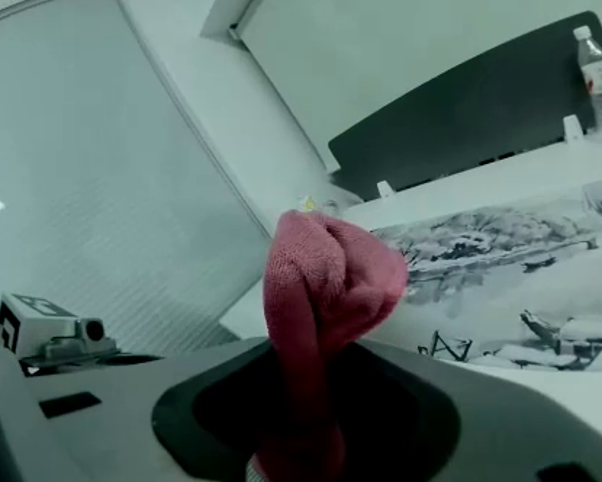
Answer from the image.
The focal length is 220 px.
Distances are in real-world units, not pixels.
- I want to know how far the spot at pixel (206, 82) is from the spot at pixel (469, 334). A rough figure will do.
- 1042 mm.
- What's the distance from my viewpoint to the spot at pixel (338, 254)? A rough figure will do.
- 93 mm.
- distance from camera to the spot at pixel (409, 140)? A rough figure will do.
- 516 mm.
